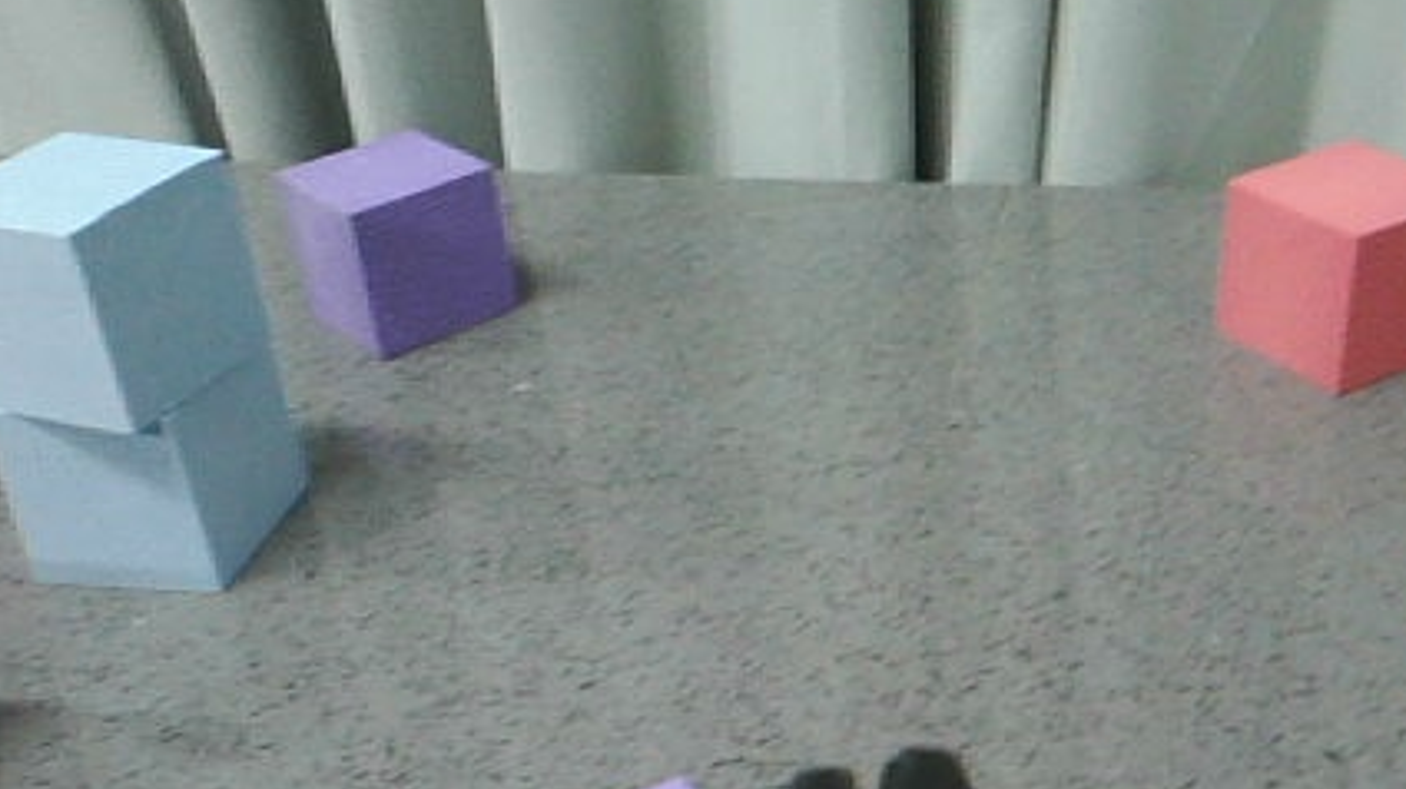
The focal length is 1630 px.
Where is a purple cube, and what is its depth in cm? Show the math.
Position in the image: (396, 220)
Opposite edges: (304, 273), (503, 211)
Span in pixels = sqrt((503 - 304)^2 + (273 - 211)^2) = 208 px
Actual span: about 8.0 cm
Depth = focal length * actual span / span in pixels = 1630 * 8.0 / 208 = 62.7 cm
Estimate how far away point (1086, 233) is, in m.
0.681
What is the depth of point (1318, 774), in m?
0.405
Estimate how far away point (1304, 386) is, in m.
0.565
